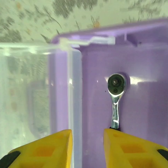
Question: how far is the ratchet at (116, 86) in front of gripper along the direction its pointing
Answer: Around 102 millimeters

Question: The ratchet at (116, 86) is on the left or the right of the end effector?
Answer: Right

